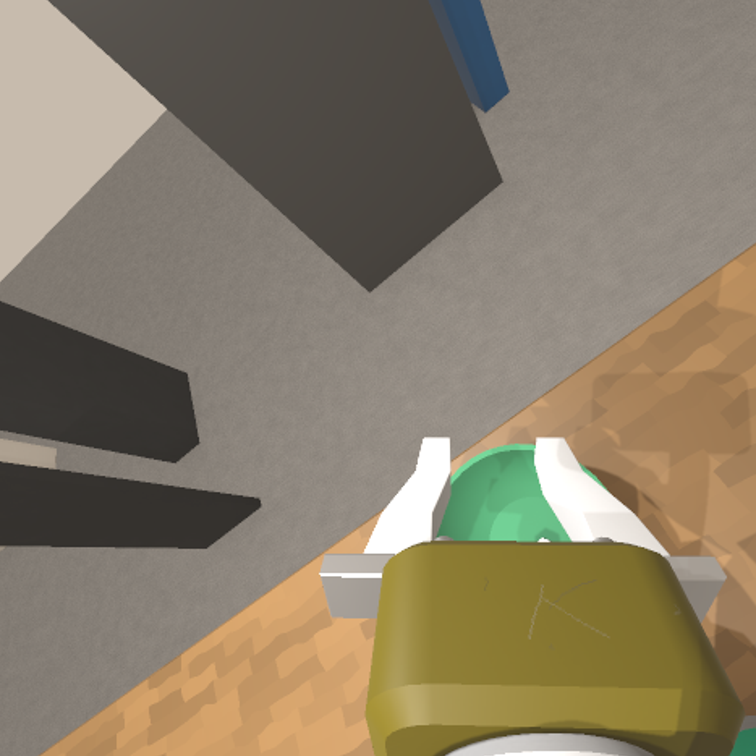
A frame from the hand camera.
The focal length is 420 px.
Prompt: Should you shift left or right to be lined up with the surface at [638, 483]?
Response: Right

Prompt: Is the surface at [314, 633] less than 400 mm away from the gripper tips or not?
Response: Yes

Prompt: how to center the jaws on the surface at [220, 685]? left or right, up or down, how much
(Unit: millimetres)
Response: 163 mm left; 235 mm down

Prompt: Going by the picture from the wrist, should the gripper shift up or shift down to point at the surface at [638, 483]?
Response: Down

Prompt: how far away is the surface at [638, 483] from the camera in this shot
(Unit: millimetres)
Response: 220 mm

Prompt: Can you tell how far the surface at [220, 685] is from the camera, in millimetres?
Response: 289 mm

